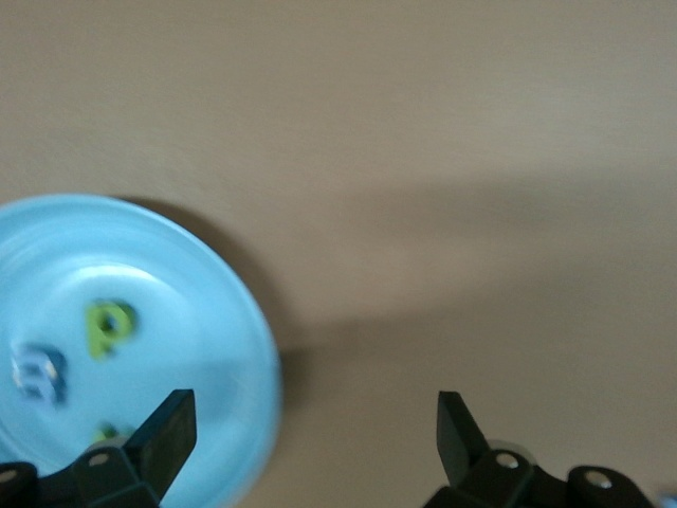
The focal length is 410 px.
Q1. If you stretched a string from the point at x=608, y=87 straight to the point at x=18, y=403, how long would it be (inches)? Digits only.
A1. 15.2

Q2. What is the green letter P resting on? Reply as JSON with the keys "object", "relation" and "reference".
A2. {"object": "green letter P", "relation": "on", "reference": "blue plate"}

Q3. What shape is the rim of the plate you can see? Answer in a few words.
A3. Round, like a circle.

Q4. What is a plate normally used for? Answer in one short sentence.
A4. It is normally used for holding or serving food.

